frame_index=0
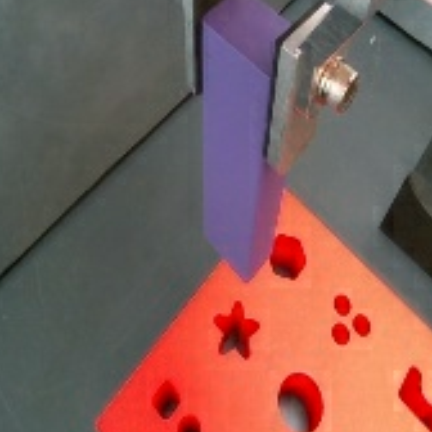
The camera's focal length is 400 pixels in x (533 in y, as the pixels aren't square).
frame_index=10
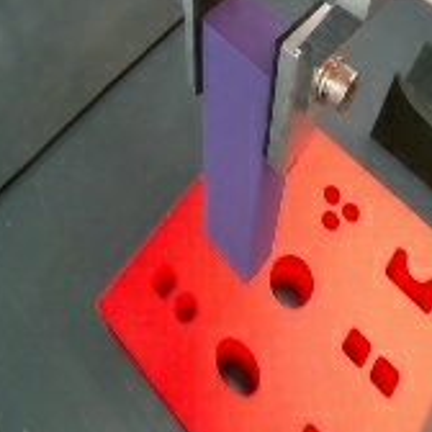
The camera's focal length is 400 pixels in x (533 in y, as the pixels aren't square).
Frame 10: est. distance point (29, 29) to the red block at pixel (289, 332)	0.336 m
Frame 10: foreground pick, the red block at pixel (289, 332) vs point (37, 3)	the red block at pixel (289, 332)
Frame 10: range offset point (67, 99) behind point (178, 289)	0.106 m
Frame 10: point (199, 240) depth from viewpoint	0.342 m
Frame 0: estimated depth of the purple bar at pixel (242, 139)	0.151 m
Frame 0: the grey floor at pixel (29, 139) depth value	0.398 m
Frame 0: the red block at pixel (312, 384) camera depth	0.329 m
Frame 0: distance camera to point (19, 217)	0.401 m
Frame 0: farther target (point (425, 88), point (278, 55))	point (425, 88)
